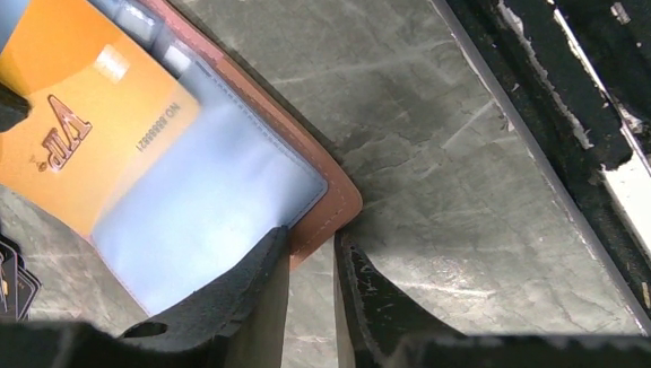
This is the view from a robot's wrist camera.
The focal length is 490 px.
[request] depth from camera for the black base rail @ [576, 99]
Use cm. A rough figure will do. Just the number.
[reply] 11
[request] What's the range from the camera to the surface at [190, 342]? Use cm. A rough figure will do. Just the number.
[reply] 7
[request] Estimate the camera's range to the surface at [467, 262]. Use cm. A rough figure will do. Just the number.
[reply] 14
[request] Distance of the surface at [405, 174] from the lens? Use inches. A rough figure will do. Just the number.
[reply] 5
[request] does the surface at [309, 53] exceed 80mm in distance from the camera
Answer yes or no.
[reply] yes
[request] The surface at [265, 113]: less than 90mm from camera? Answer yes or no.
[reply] no
